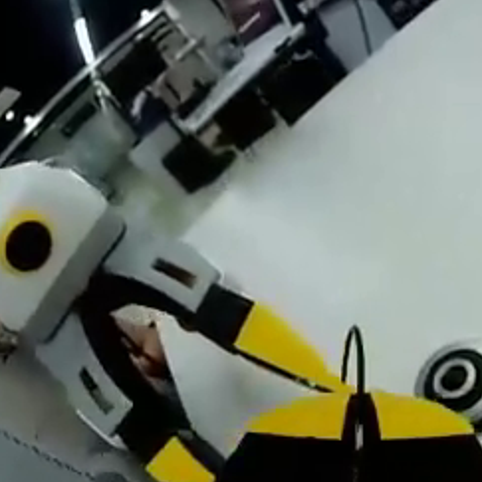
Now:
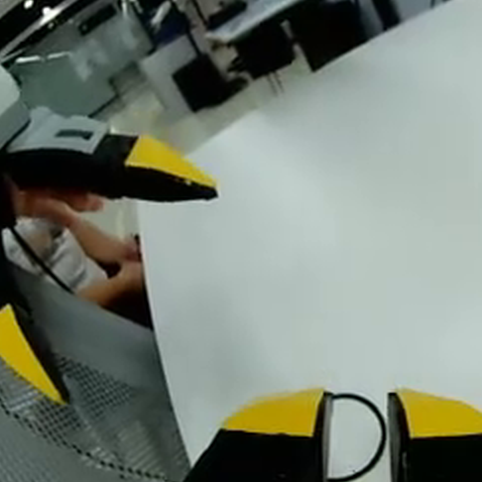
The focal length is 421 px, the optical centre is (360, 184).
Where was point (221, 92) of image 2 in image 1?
[212, 168]
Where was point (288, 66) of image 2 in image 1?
[272, 129]
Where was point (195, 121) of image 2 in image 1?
[191, 201]
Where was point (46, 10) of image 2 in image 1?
[28, 120]
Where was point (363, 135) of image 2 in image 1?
[314, 189]
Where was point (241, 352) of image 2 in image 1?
[236, 377]
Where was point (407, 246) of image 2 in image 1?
[346, 271]
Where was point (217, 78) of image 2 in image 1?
[206, 155]
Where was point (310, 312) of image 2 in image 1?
hidden
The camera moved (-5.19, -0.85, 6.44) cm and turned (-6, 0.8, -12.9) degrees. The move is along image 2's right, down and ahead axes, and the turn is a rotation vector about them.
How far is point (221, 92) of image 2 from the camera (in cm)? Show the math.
In image 1: (212, 168)
Lens distortion: too large to triangulate
Depth by eye ≈ 345.4 cm
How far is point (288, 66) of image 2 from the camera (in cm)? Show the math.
In image 1: (272, 129)
Lens distortion: too large to triangulate
Depth by eye ≈ 331.8 cm
